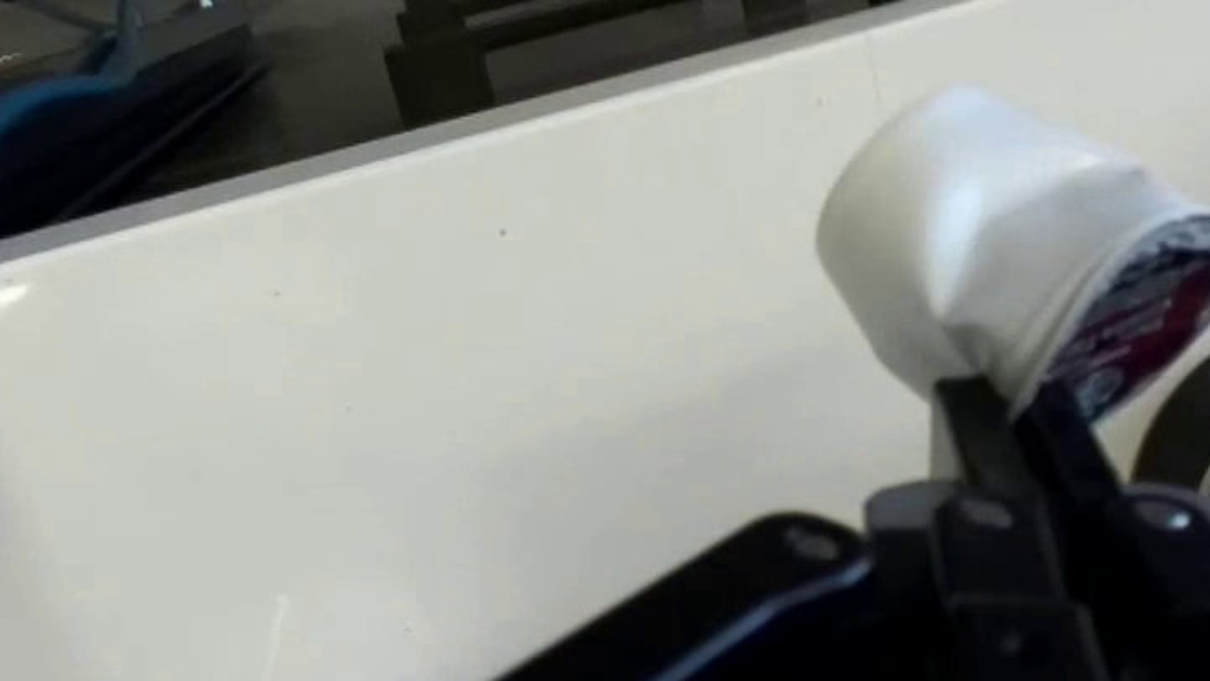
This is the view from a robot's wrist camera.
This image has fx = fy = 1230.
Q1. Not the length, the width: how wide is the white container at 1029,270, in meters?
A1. 0.039 meters

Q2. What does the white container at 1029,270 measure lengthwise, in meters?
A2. 0.055 meters

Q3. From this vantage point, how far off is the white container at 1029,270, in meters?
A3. 0.161 meters

